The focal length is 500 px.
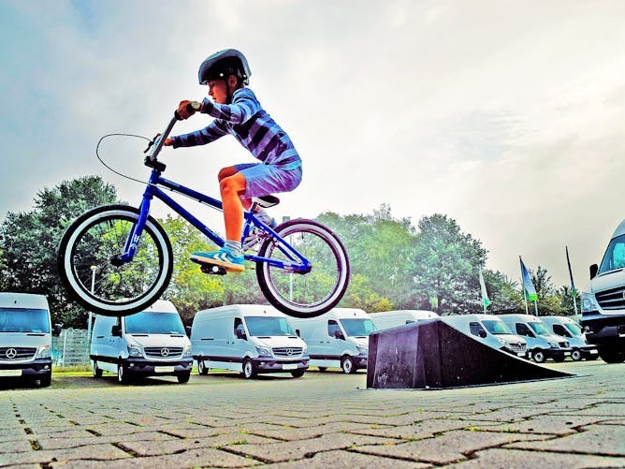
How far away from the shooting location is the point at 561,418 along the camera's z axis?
104 inches

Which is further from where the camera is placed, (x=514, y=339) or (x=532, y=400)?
(x=514, y=339)

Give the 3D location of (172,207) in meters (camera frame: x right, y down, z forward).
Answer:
(-1.16, -0.23, 4.19)

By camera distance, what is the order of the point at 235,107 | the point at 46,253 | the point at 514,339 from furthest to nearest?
the point at 514,339
the point at 46,253
the point at 235,107

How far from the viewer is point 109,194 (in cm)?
790

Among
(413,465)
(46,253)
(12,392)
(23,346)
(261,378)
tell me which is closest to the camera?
(413,465)

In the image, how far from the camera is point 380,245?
11.0 meters

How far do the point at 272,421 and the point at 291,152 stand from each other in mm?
2080

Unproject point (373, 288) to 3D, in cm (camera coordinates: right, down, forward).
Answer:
(531, 470, 4364)

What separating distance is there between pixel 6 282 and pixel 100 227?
764 inches

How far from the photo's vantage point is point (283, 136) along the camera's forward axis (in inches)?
164

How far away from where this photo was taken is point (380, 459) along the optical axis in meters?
1.90

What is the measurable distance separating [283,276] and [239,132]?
1.47m

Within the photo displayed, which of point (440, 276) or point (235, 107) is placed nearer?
point (235, 107)

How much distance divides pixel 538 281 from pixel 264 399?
41.0 metres

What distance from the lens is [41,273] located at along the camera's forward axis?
8.84 meters

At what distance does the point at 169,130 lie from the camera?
12.6 ft

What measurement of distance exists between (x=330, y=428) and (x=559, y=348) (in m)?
21.5

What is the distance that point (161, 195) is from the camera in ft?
13.7

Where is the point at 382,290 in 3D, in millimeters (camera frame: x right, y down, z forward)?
(6575, 5291, 47507)

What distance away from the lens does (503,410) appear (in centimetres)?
320

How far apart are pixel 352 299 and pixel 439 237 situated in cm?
2165

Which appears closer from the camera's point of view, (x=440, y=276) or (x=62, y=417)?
(x=62, y=417)
